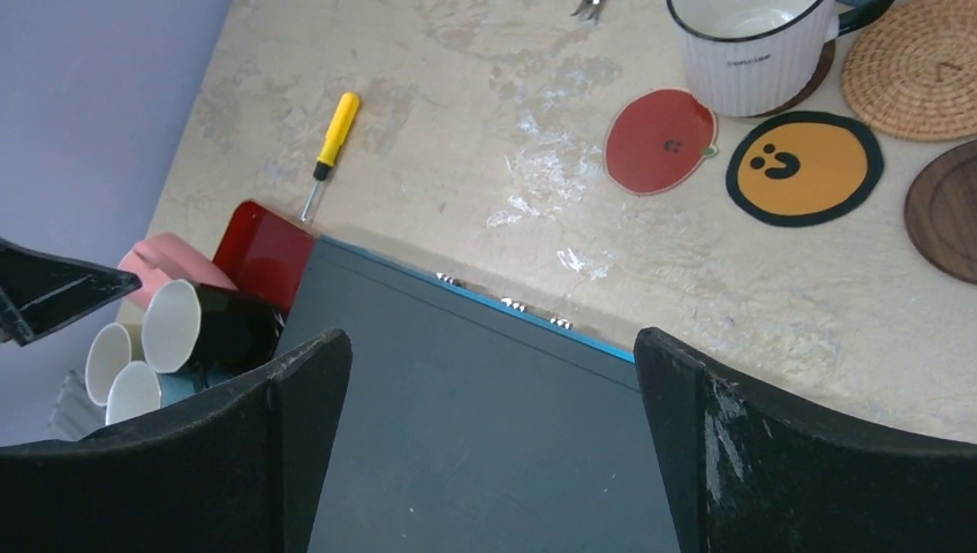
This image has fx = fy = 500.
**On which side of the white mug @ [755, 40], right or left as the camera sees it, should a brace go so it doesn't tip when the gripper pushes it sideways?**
Right

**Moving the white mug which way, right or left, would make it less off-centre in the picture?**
Left

